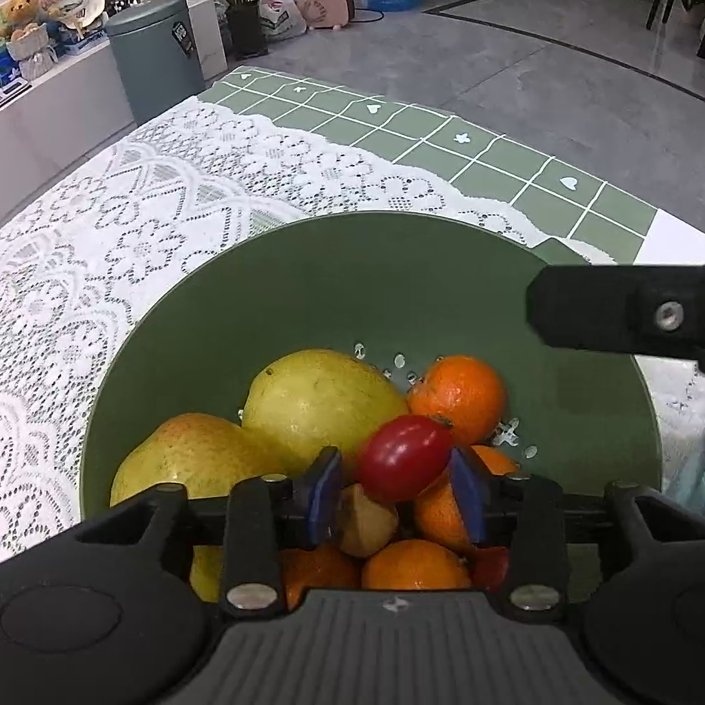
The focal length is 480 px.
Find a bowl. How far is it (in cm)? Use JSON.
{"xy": [398, 291], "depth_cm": 22.3}
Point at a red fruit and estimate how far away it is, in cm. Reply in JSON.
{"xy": [401, 460], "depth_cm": 14.8}
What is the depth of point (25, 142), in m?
1.001
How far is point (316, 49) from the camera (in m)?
1.559
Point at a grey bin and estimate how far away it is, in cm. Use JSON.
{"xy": [151, 35], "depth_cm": 98.4}
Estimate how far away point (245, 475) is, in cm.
12.9
